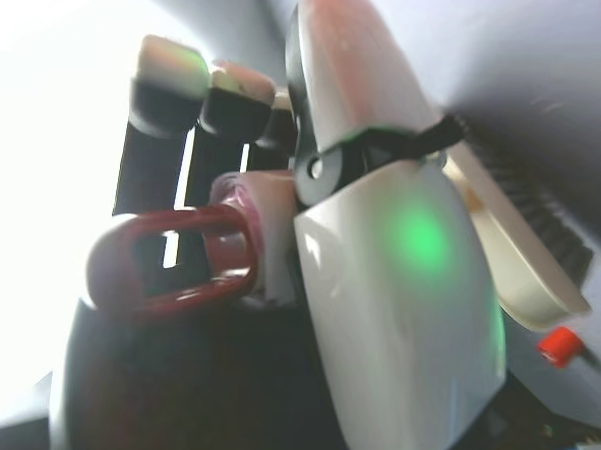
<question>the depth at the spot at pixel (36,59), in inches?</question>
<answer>About 11.4 inches from the camera.</answer>
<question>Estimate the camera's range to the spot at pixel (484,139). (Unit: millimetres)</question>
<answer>About 224 millimetres from the camera.</answer>
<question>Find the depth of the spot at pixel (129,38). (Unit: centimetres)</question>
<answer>The camera is 31.9 centimetres from the spot at pixel (129,38).</answer>
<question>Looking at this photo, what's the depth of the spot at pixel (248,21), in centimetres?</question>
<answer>I'd estimate 36.8 centimetres.</answer>
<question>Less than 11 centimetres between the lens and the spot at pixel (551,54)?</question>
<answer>Nope</answer>
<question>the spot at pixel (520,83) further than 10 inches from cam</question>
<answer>Nope</answer>
